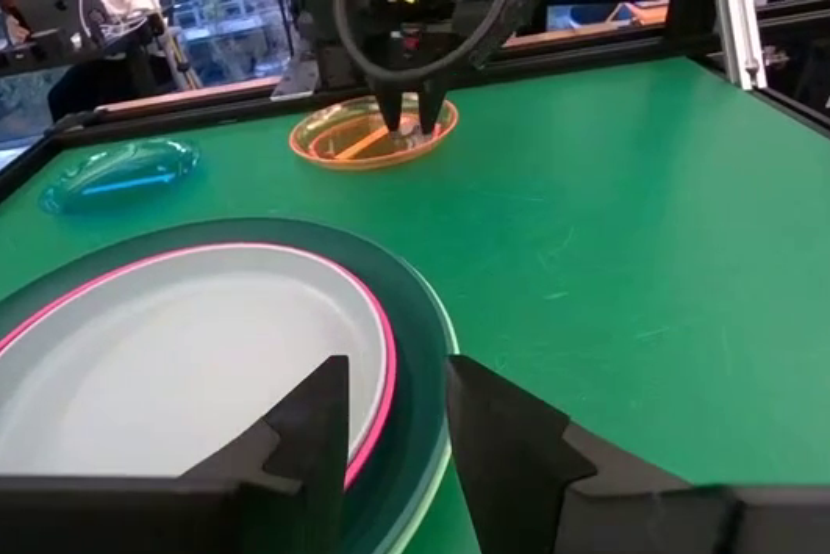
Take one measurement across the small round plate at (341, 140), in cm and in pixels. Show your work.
Real size ≈ 16.4 cm
Edge pixels: (289, 144), (456, 120)
Apparent size = √((456 - 289)² + (144 - 120)²) = 169 px
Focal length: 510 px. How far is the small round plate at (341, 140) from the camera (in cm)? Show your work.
Depth = focal length × real size / apparent size = 510 × 16.4 / 169 = 49.5 cm
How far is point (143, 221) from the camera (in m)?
0.440
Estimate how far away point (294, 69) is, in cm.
63.3
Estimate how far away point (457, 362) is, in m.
0.102
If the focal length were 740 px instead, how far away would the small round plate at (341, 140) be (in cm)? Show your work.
Depth = focal length × real size / apparent size = 740 × 16.4 / 169 = 71.8 cm
